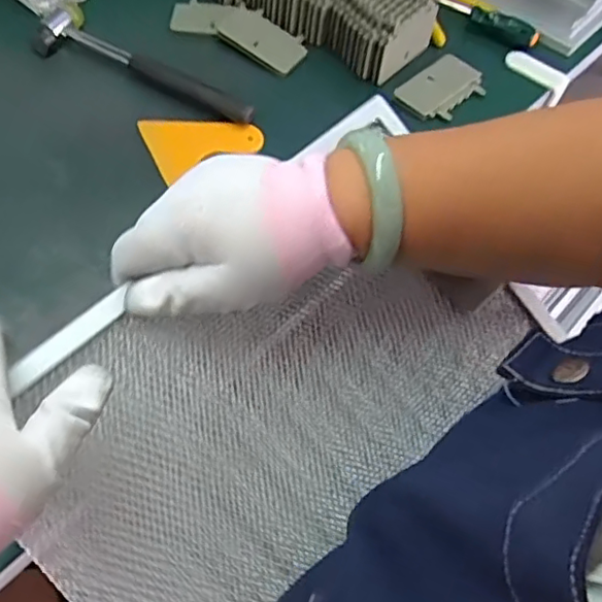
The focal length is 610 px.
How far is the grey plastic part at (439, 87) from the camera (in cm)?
57.6
